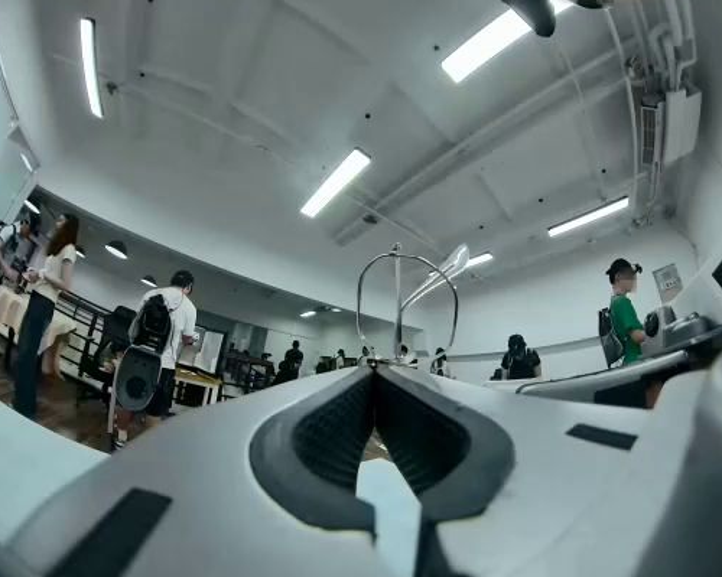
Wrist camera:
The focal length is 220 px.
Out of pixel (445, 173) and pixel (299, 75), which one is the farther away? pixel (445, 173)
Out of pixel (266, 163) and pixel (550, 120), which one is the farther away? pixel (266, 163)
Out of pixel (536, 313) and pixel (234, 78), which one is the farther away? pixel (536, 313)
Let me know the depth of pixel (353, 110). around 1.97 m
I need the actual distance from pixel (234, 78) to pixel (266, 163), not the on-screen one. around 1.24 m
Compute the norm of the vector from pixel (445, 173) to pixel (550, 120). around 1.50 m
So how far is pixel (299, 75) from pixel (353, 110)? around 0.71 m
